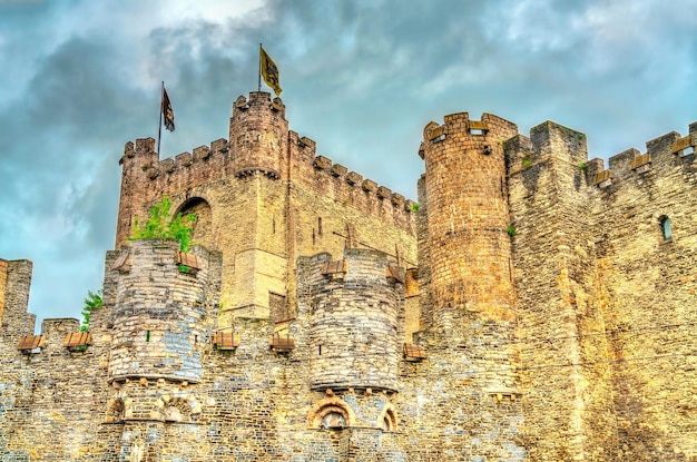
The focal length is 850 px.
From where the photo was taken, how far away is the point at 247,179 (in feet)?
119

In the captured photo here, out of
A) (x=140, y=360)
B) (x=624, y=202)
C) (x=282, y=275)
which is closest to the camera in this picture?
(x=140, y=360)

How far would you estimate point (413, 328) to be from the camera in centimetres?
2903

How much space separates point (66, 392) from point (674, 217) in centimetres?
1671

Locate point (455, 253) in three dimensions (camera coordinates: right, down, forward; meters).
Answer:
(3.22, 0.67, 25.47)

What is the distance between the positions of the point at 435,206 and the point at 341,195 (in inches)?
564

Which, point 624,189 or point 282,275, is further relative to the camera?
point 282,275

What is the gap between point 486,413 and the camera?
2295cm

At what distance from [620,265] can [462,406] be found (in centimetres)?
612

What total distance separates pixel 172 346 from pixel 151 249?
2437 millimetres

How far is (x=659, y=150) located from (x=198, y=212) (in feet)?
71.6

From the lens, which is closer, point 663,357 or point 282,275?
point 663,357

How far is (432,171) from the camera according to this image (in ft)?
87.9

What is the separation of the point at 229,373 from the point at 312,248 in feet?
55.3

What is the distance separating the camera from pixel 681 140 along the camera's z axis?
23.3 metres

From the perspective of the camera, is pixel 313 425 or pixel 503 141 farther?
pixel 503 141

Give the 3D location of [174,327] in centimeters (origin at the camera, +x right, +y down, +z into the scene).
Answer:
(-414, 230, 2019)

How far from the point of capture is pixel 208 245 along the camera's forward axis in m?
37.3

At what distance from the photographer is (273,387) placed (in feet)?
68.6

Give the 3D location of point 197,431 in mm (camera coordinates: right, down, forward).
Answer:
(-3572, 4745, 20094)

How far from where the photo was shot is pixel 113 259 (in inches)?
905

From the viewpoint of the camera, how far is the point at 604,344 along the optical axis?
23.8 metres

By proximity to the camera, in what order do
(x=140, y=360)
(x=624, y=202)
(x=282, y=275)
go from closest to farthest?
(x=140, y=360), (x=624, y=202), (x=282, y=275)
